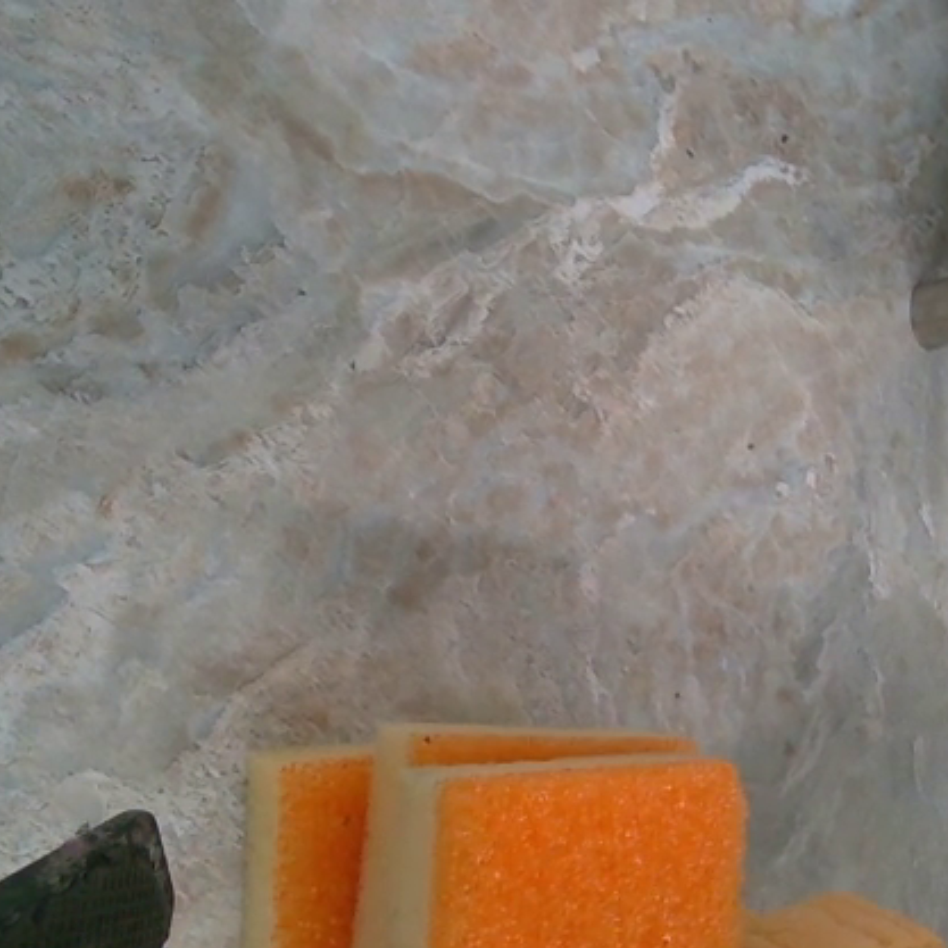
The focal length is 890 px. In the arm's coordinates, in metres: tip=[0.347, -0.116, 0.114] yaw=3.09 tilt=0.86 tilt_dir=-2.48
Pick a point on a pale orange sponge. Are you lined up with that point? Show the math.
Pale orange sponge: at (408, 744)
Going straight down, the gripper lands at: (237, 735)
Error right in the image ≈ 0.018 m
Error up in the image ≈ 0.001 m
Image right, in the arm's axes = (cos(yaw), sin(yaw)) = (cos(3.09), sin(3.09)) = (-0.999, 0.052)
Image up, in the arm's axes = (-sin(yaw), cos(yaw)) = (-0.052, -0.999)
Move = error right · image right + error up · image up = 0.018 · (-0.999, 0.052) + 0.001 · (-0.052, -0.999) = (-0.018, 0.000) m
Target = tip + move = (0.347, -0.116) + (-0.018, 0.000) = (0.329, -0.116) m
Distance to move = √((-0.018)² + 0.000²) = 0.018 m
Lined up (within 0.02 m)? 0.018 < 0.02, so yes
